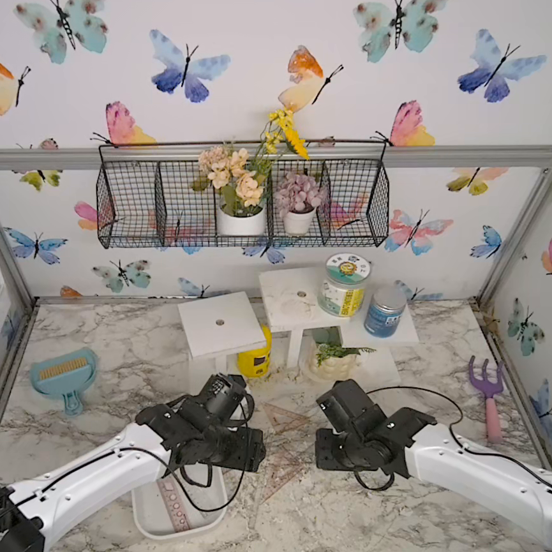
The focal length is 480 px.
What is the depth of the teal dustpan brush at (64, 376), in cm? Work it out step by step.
Endpoints: (31, 384), (96, 367)
True size ≈ 14.5 cm
Apparent size = √((96 − 31)² + (384 − 367)²) = 67 px
Depth = focal length × true size ÷ apparent size = 480 × 14.5 ÷ 67 = 103.9 cm
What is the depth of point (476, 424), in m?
1.011
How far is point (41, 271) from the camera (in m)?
1.210
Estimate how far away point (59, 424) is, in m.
1.013
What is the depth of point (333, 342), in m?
1.010
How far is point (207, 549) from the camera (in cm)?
85.0
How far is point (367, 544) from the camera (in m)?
0.859
